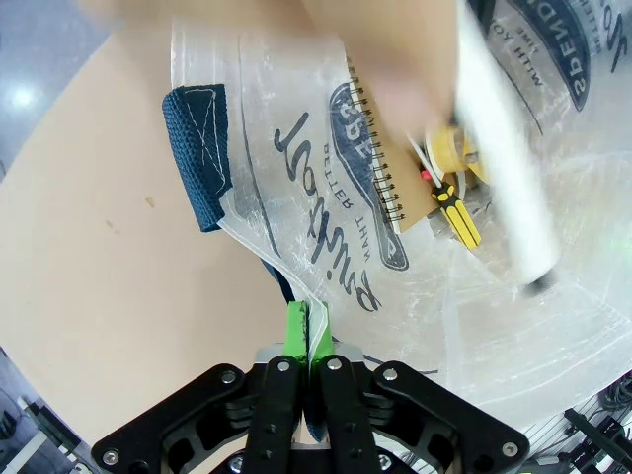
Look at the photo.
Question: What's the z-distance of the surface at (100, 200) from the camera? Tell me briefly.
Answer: Roughly 35.2 cm.

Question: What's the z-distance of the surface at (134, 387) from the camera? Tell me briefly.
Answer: Roughly 39.3 cm.

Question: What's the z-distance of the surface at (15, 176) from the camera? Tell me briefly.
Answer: Roughly 34.3 cm.

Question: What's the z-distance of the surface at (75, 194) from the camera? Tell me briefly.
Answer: Roughly 35.0 cm.

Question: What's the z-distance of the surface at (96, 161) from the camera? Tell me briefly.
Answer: Roughly 34.4 cm.

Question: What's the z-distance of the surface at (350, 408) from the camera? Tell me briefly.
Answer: Roughly 9.0 cm.

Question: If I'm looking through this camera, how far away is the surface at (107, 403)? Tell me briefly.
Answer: Close to 39.9 cm.

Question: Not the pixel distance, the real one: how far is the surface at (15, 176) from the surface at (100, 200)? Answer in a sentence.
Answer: That's roughly 15.4 cm.

